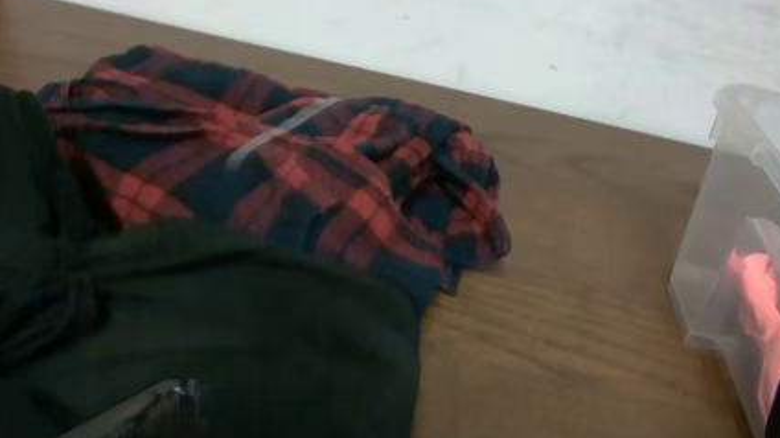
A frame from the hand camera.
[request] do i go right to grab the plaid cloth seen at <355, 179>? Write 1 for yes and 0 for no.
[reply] 0
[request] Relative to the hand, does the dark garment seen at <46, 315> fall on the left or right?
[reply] Left.
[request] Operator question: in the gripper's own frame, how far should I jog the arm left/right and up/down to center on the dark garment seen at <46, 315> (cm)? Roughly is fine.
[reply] Left by 15 cm and down by 6 cm.
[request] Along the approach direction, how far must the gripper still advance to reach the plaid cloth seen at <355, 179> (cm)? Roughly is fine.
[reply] 22 cm.
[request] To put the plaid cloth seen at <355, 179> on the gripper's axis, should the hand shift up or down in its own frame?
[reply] Down.
